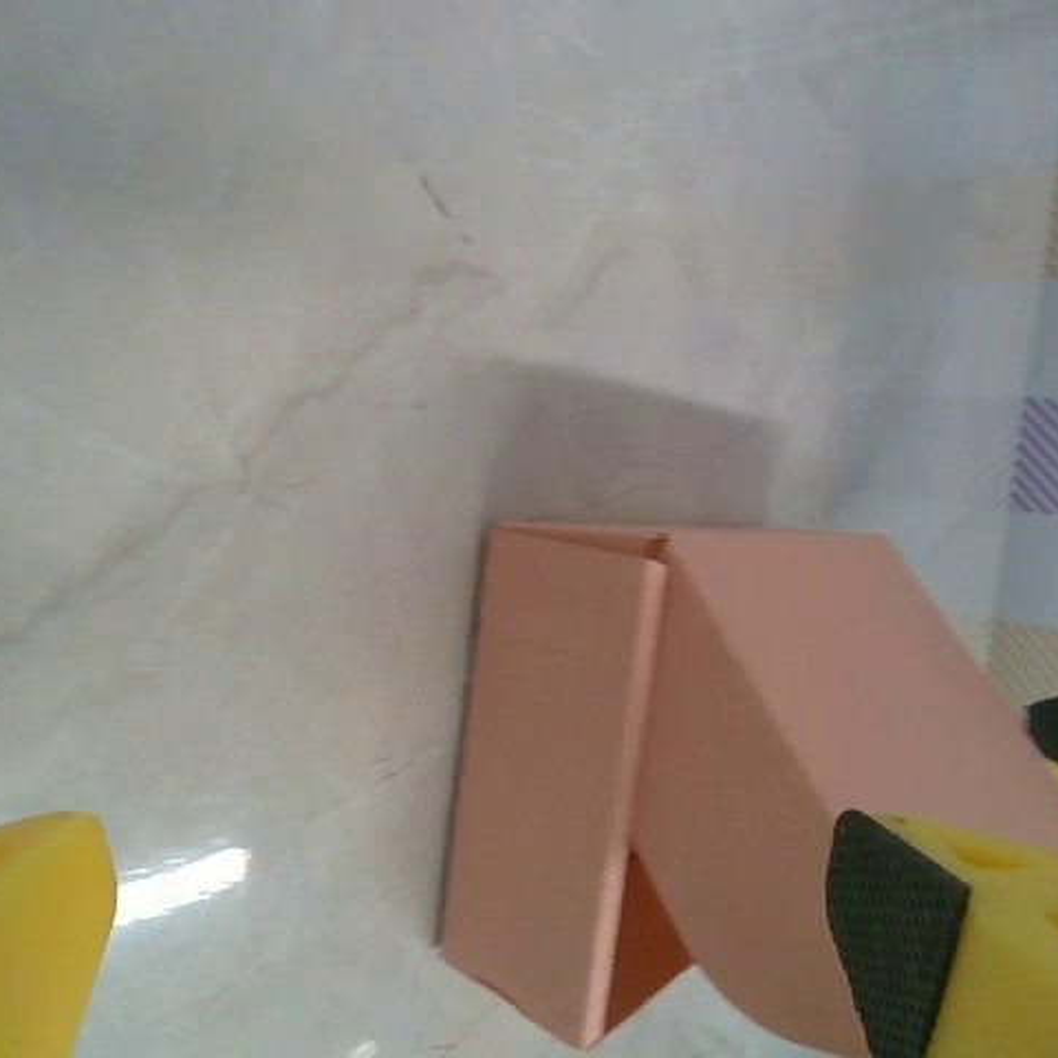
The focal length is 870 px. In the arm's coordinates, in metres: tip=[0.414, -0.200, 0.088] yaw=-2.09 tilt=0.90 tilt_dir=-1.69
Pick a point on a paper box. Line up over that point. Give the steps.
Paper box: pixel (746, 752)
Going straight down, the gripper lands at: (151, 715)
Error right in the picture: about 0.078 m
Error up in the picture: about -0.014 m
Picture right, in the arm's axes = (cos(yaw), sin(yaw)) = (cos(-2.09), sin(-2.09)) = (-0.496, -0.868)
Picture up, in the arm's axes = (-sin(yaw), cos(yaw)) = (0.868, -0.496)
Move = error right * picture right + error up * picture up = 0.078 * (-0.496, -0.868) + (-0.014) * (0.868, -0.496) = (-0.051, -0.061) m
New position = tip + move = (0.414, -0.200) + (-0.051, -0.061) = (0.363, -0.261) m
Length of the move = sqrt((-0.051)^2 + (-0.061)^2) = 0.080 m
Lined up to begin with (within 0.02 m)? 0.080 >= 0.02, so no
